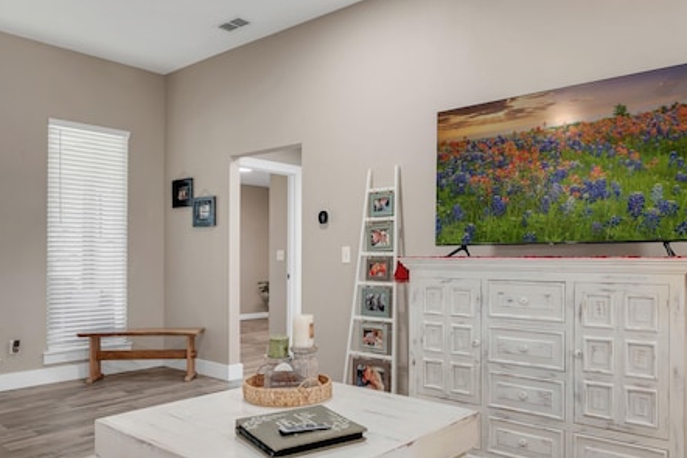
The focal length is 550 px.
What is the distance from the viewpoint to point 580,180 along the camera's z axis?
9.31 ft

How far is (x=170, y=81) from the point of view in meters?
5.78

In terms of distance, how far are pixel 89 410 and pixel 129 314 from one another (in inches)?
59.1

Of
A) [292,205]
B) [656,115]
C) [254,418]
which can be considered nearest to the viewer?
[254,418]

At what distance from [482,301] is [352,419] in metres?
1.19

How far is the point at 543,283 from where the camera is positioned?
264 centimetres

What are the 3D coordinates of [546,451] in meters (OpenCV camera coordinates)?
(0.98, 1.08, 2.57)

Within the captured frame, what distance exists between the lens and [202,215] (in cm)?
528

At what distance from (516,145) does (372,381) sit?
1.76 metres

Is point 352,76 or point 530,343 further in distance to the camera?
point 352,76

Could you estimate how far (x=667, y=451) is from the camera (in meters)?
2.25

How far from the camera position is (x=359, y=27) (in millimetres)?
4104

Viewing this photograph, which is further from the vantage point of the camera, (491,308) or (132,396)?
(132,396)

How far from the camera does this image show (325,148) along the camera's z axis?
14.0 ft

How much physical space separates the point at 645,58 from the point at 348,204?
2.11 meters

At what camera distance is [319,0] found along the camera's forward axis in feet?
13.5

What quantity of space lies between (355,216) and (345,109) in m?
0.80

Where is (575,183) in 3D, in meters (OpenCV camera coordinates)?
(1.22, -0.24, 2.85)

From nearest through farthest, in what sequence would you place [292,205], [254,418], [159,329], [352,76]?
[254,418]
[352,76]
[159,329]
[292,205]

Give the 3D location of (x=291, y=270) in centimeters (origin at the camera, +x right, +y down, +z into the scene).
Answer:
(-62, 51, 663)

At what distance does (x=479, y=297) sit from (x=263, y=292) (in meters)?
7.69

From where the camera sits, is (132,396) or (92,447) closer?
(92,447)

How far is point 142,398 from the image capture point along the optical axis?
4348 mm
